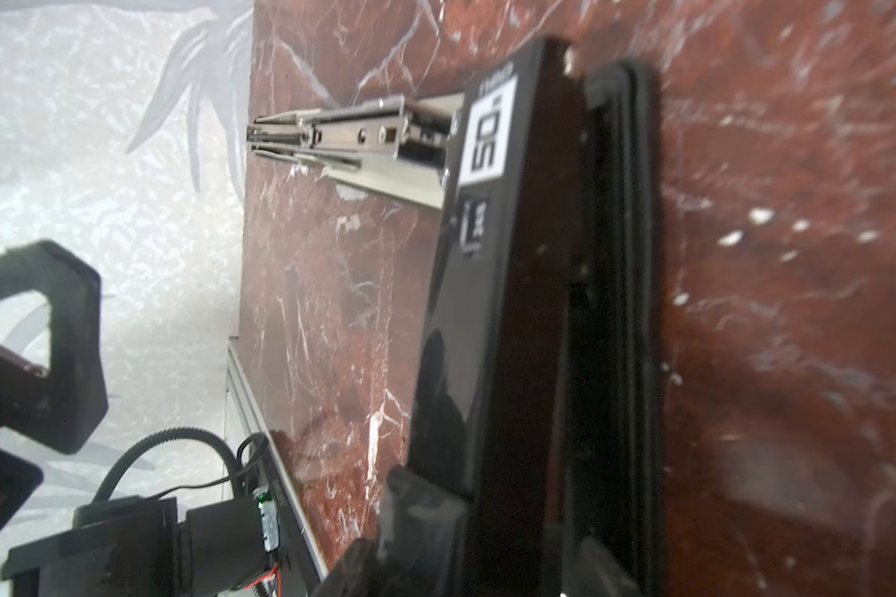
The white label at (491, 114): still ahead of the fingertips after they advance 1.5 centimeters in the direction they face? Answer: yes
